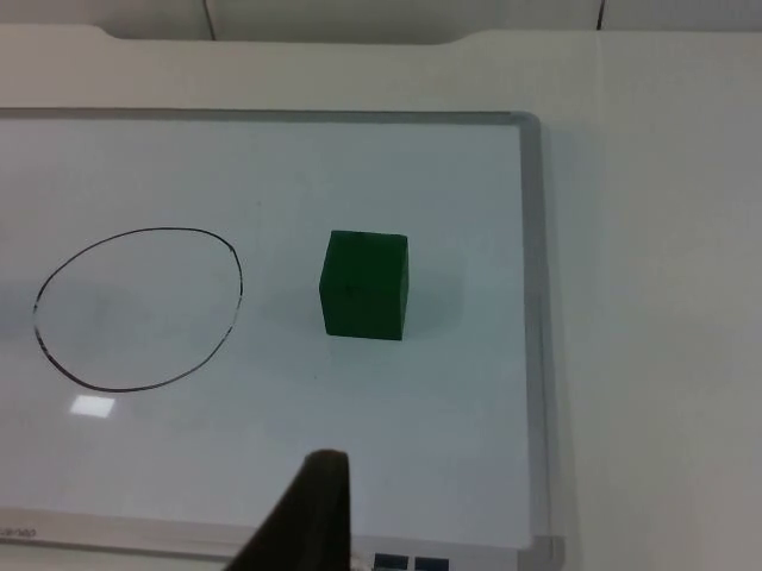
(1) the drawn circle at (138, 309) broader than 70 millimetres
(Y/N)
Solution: Y
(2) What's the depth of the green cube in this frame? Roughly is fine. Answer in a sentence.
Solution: Measured from the camera, the green cube is 436 millimetres away.
